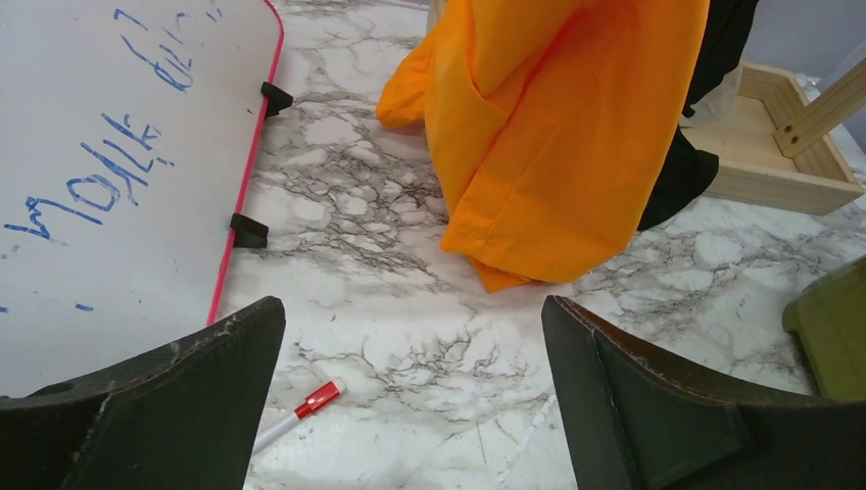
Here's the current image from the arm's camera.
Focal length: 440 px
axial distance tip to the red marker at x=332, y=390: 5.3 cm
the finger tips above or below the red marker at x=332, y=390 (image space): above
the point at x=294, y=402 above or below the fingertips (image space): below
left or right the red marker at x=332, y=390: left
